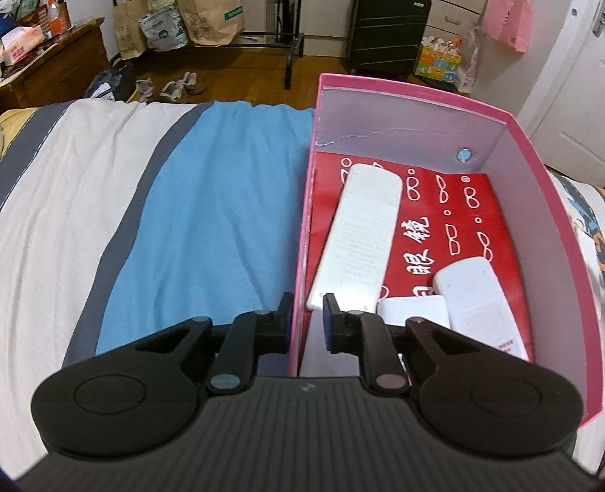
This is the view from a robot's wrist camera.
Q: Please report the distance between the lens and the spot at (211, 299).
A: 21.6 cm
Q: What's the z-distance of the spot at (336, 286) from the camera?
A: 20.5 cm
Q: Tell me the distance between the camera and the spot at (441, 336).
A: 7.5 cm
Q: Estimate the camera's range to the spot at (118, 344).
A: 18.6 cm
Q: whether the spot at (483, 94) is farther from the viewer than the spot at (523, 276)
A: Yep
